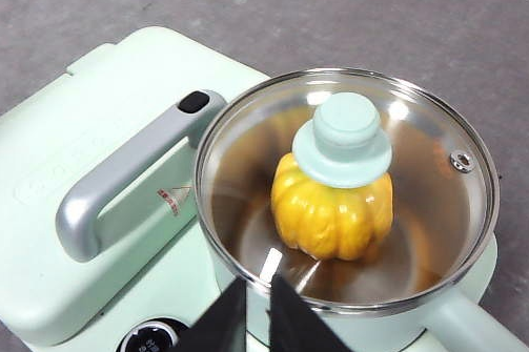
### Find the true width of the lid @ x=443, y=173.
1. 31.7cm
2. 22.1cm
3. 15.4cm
3

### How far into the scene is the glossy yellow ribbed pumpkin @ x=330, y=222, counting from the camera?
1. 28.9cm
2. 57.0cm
1

